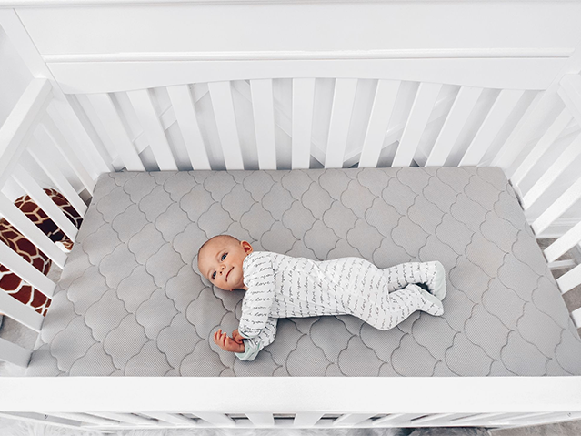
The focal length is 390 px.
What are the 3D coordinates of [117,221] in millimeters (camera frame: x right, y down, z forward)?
(-515, 11, 1176)

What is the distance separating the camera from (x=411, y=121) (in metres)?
1.16

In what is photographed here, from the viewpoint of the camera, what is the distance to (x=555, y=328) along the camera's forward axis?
3.33 feet

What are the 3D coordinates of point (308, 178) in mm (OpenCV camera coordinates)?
(58, -126, 1263)

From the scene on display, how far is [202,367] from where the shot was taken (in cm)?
95

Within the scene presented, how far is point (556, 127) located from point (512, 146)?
0.45 feet

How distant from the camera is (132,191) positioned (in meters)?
1.23

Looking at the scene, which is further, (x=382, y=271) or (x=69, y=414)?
(x=382, y=271)

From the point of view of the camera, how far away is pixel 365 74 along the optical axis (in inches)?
40.4

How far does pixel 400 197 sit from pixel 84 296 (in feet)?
3.12

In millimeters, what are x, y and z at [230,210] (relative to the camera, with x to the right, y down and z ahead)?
(-183, -22, 1199)

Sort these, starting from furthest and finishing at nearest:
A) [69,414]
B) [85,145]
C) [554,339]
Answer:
1. [85,145]
2. [554,339]
3. [69,414]

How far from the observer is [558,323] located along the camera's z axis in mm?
1025

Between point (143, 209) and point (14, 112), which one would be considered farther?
point (143, 209)

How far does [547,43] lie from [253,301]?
0.98m

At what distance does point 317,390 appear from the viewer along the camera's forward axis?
2.12 ft

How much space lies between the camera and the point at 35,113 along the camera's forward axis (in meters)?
0.97

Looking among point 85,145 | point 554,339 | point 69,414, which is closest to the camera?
point 69,414

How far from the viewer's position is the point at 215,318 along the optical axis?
39.8 inches

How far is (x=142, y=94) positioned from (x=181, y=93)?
4.1 inches

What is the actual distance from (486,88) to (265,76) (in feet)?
2.09

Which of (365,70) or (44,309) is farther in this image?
(44,309)

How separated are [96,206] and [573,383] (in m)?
1.24
